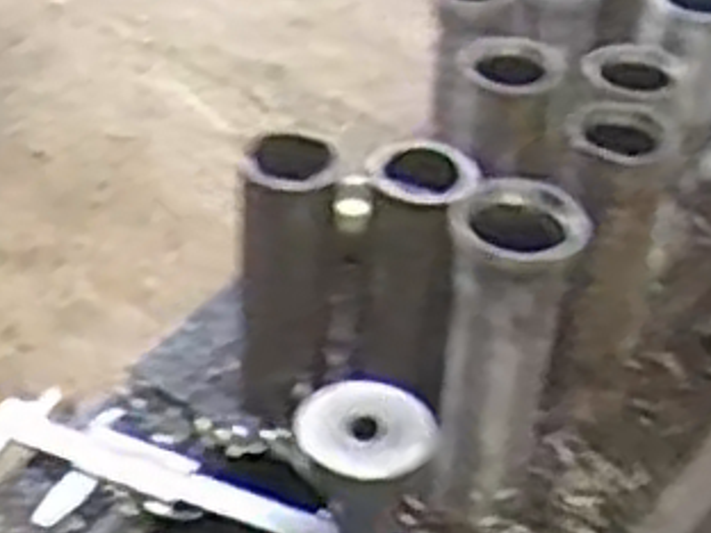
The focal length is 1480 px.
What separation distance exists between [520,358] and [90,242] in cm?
160.9

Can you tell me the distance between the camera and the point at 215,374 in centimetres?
84.8

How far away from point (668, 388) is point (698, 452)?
0.045 metres

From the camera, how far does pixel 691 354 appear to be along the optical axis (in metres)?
0.870

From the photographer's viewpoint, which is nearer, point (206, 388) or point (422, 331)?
point (422, 331)

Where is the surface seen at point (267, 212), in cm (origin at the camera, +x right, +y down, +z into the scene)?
(-4.4, -2.7, 74.7)

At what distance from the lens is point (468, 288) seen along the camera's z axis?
2.274 feet

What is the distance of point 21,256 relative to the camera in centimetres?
214.1

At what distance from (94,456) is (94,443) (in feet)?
0.033

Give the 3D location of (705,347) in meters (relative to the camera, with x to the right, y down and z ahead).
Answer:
(0.197, 0.045, 0.871)

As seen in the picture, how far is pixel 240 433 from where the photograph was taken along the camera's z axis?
806 millimetres

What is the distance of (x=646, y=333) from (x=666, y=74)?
164mm

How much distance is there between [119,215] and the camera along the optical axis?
89.62 inches

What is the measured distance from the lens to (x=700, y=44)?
2.743 feet

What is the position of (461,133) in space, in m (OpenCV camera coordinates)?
(0.058, -0.074, 0.831)

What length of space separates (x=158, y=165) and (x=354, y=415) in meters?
1.750

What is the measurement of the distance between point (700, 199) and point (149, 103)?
1605 millimetres

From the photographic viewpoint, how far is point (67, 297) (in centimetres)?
212.8

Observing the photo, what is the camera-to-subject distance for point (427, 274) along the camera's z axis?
2.416 feet
